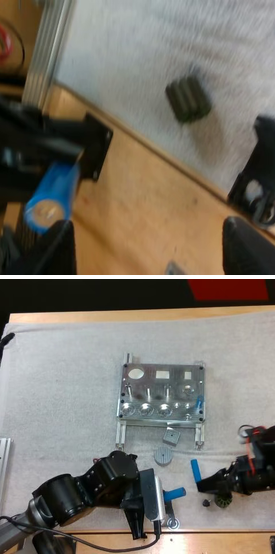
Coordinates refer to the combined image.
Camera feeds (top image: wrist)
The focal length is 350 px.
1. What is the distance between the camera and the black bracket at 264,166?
Approximately 32.6 cm.
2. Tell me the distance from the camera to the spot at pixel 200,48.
The spot at pixel 200,48 sits about 40.4 cm away.
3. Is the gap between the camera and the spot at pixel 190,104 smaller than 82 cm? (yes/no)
Yes.
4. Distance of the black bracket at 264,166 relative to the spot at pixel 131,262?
Estimated: 23.9 cm.
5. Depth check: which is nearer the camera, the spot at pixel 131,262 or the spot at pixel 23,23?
It looks like the spot at pixel 131,262 is nearer.
